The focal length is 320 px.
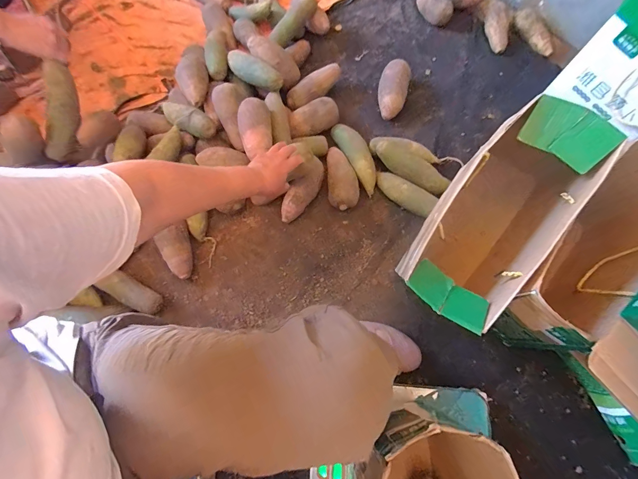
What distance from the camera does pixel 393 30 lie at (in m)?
0.94

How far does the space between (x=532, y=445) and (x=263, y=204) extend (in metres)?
0.76

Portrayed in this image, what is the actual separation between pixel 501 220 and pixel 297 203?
46.0 cm

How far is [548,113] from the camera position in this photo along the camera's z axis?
47.6 cm

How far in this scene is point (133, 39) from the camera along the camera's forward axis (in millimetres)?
919

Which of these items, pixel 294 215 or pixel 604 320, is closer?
pixel 604 320

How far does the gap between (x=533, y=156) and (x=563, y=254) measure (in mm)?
234

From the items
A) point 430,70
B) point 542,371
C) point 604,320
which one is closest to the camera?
point 604,320

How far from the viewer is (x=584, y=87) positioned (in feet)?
2.35

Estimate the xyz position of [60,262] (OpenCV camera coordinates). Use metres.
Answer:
(-0.179, 0.016, 0.220)

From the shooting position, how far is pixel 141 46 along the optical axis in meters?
0.91

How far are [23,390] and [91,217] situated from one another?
0.12 metres

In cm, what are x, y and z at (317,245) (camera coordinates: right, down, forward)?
(-0.3, 1.5, 76.7)

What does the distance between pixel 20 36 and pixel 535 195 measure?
3.476ft

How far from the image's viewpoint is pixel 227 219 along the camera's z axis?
77.7 cm

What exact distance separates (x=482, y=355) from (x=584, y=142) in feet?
1.46

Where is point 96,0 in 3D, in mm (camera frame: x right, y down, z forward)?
(-653, -701, 934)

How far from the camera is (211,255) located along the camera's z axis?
754 mm

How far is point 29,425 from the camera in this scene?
0.19 m

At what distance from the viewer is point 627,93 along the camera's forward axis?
65.5 centimetres

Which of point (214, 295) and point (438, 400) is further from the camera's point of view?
point (214, 295)

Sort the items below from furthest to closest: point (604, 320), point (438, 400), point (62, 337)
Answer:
point (438, 400), point (604, 320), point (62, 337)

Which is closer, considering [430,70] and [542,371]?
[542,371]
